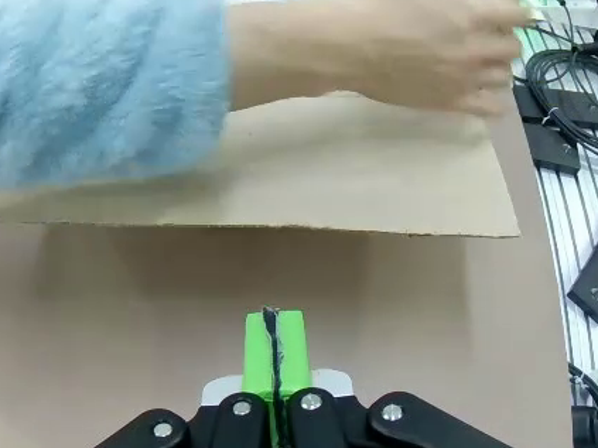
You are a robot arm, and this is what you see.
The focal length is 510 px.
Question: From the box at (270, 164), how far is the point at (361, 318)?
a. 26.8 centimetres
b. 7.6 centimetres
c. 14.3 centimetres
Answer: c. 14.3 centimetres

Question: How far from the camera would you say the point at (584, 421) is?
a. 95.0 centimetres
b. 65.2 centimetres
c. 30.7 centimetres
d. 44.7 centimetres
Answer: d. 44.7 centimetres

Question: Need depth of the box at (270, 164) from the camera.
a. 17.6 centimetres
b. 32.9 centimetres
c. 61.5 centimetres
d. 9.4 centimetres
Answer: b. 32.9 centimetres

